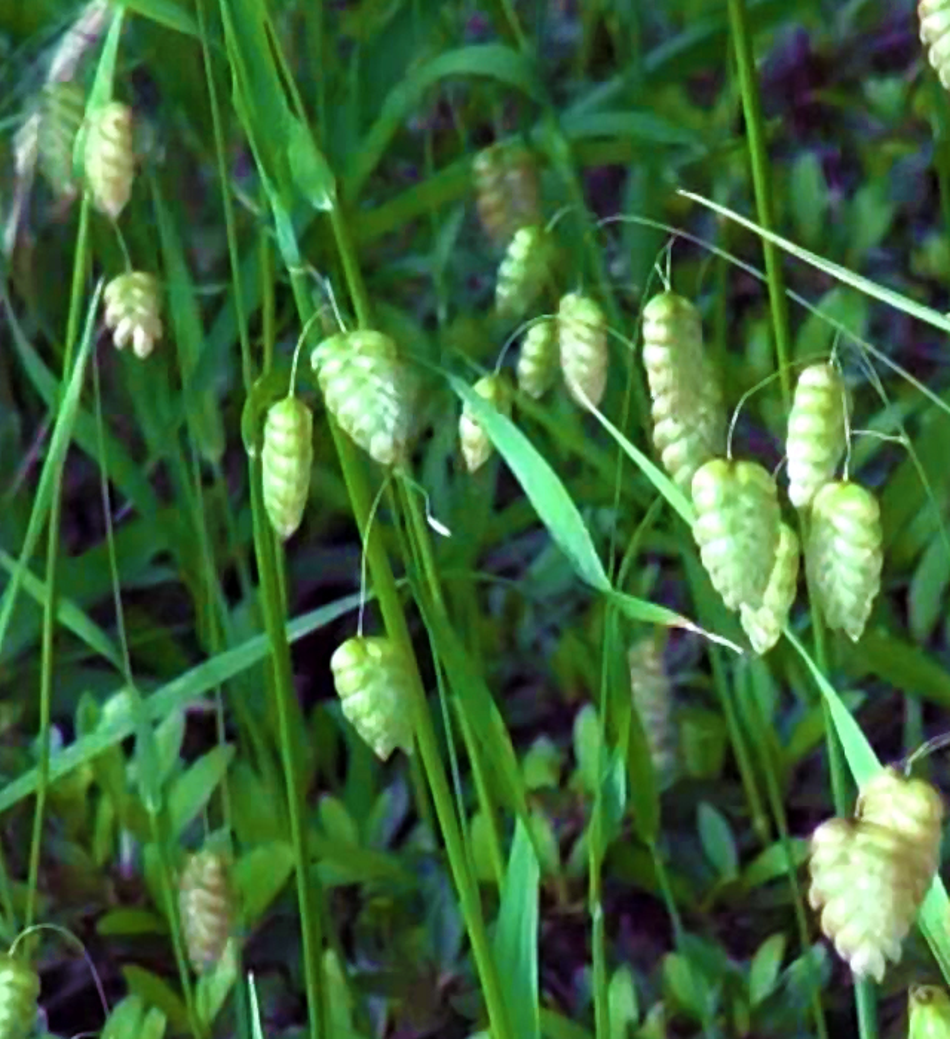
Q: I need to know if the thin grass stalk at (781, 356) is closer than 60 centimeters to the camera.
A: Yes.
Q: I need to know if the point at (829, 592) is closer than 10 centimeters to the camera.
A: No.
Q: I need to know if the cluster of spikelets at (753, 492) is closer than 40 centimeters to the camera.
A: Yes.
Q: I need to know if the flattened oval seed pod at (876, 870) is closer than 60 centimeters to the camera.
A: Yes.
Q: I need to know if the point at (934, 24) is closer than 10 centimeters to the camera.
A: No.
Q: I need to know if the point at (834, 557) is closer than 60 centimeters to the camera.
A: Yes.
